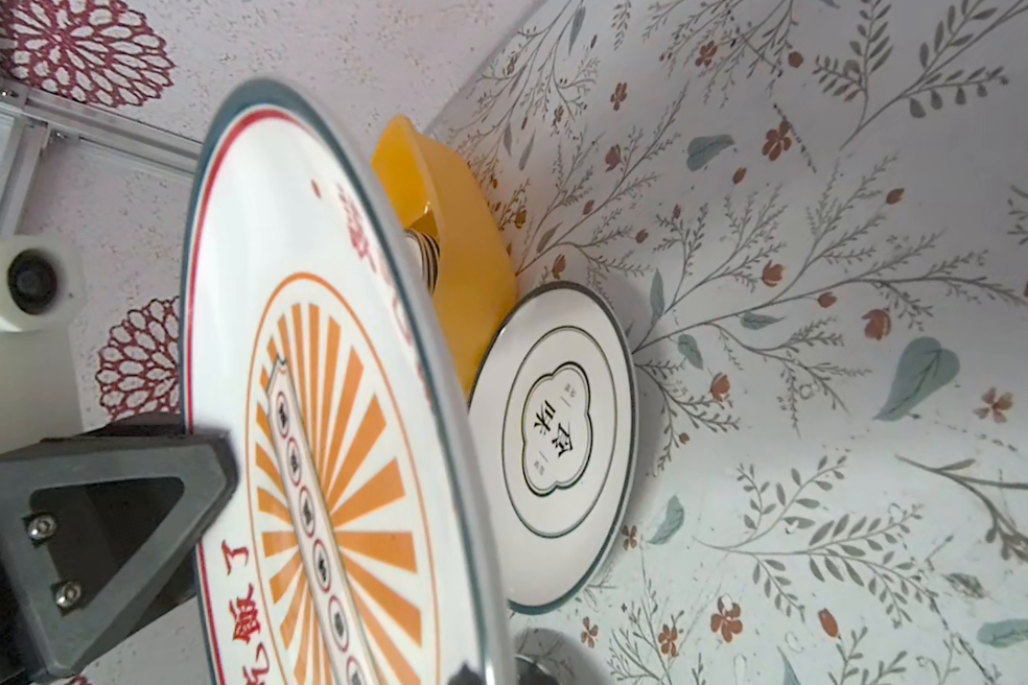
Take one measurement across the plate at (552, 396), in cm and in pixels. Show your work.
True size ~ 17.3 cm
Opposite edges: (535, 290), (579, 588)
Apparent size = sqrt((579 - 535)**2 + (588 - 290)**2) = 301 px
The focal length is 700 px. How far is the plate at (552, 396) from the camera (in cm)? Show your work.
Depth = focal length * true size / apparent size = 700 * 17.3 / 301 = 40.2 cm
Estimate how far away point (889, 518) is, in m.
0.246
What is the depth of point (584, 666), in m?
0.364
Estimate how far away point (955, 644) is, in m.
0.220
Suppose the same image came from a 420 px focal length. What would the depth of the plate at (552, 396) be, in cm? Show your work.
Depth = focal length * true size / apparent size = 420 * 17.3 / 301 = 24.1 cm
